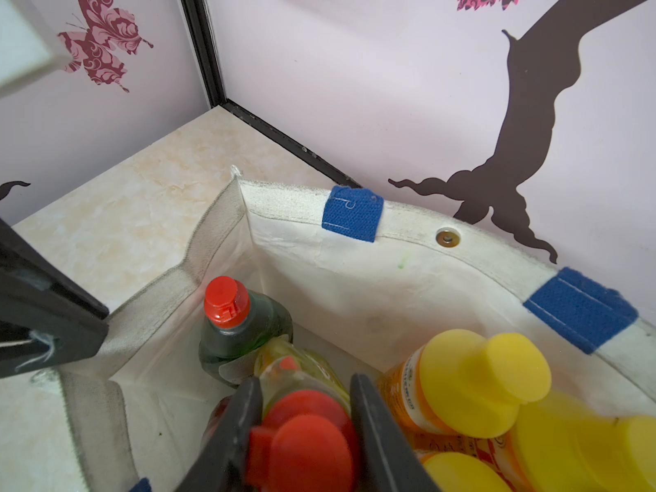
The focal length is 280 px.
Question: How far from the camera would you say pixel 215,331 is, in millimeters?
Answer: about 194mm

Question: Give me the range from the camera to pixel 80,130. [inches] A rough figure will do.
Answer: about 18in

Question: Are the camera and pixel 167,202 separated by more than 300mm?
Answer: yes

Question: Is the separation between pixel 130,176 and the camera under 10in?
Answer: no

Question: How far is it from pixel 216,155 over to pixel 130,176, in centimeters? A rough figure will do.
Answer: about 16cm

